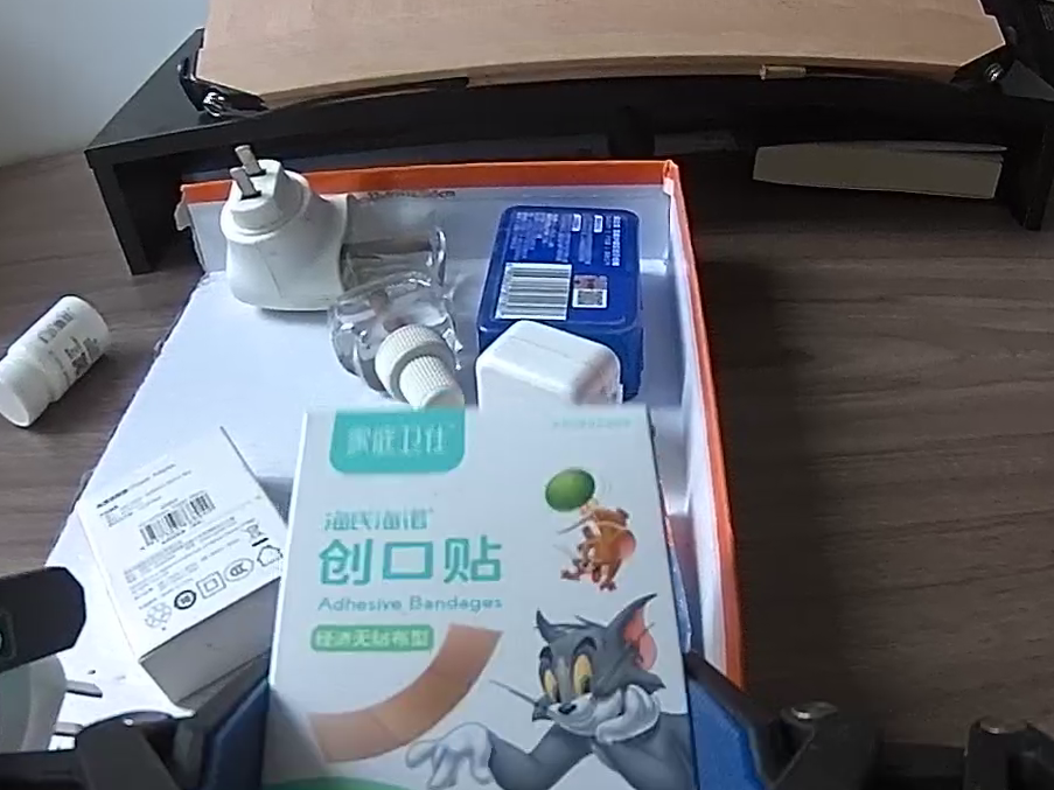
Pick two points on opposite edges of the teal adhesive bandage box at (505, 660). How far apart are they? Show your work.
Real size ~ 6.1 cm
Endpoints: (272, 664), (681, 658)
Size in the image = sqrt((681 - 272)**2 + (664 - 658)**2) = 409 px
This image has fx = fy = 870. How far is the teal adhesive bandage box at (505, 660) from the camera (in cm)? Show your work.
Distance from the camera = focal length * real size / size in the image = 870 * 6.1 / 409 = 13.0 cm
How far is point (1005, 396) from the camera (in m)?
0.297
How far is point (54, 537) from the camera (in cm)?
29.7
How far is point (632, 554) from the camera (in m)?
0.134
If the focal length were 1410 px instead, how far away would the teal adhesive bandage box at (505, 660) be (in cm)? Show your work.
Distance from the camera = focal length * real size / size in the image = 1410 * 6.1 / 409 = 21.0 cm
